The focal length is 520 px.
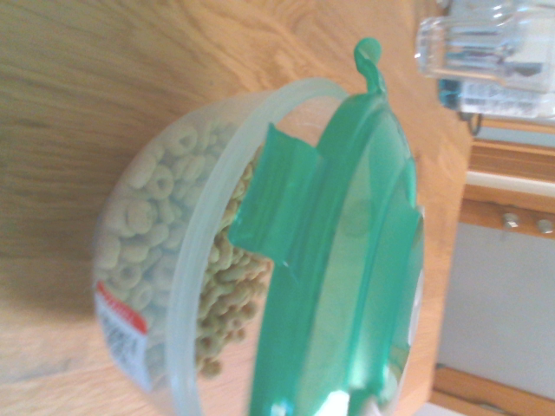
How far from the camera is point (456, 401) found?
2.098 meters

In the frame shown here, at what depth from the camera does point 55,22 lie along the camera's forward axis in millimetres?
190

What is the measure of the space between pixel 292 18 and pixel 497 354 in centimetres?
211.4

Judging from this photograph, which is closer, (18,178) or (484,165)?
(18,178)

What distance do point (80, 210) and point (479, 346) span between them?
2.225m

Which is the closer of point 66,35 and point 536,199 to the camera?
point 66,35

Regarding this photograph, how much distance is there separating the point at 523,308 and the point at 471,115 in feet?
5.158

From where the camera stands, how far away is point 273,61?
32.6 centimetres

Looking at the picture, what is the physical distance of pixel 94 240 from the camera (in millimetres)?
224

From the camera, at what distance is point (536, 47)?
572 mm

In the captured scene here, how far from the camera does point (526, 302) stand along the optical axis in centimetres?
217.6

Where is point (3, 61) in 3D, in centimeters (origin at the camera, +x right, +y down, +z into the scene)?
(-9.3, -4.8, 17.8)

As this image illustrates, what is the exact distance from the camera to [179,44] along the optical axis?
249 millimetres

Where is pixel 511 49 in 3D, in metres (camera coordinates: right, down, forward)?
(0.251, -0.166, 0.574)

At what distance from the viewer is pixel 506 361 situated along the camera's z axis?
2098mm

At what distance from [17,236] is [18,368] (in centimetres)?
5.4

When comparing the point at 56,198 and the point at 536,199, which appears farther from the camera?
the point at 536,199

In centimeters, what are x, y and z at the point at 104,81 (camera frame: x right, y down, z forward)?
(-7.1, -4.9, 21.5)

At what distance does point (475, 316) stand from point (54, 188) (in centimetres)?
226.9

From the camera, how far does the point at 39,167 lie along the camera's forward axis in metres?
0.198

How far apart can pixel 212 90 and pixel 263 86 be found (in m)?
0.051

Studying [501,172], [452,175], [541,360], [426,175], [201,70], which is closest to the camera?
[201,70]

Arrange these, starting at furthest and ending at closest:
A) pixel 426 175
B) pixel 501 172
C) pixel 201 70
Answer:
1. pixel 501 172
2. pixel 426 175
3. pixel 201 70
